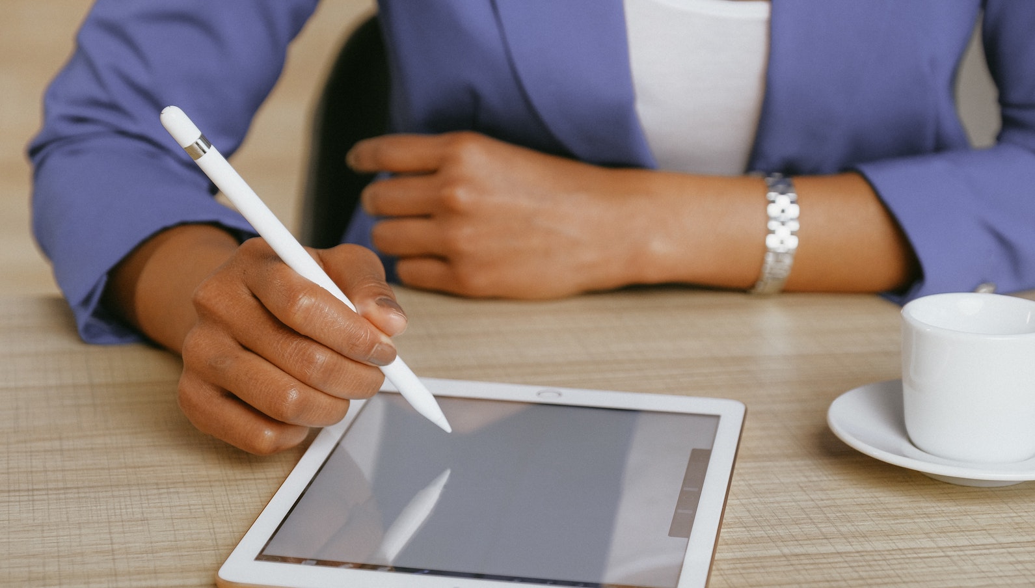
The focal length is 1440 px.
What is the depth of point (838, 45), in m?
0.762
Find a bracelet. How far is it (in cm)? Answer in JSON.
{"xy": [779, 234], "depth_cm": 72.6}
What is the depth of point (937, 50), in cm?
77.3
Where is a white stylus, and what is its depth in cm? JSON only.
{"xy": [285, 243], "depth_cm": 55.5}
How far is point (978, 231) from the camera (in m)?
0.721
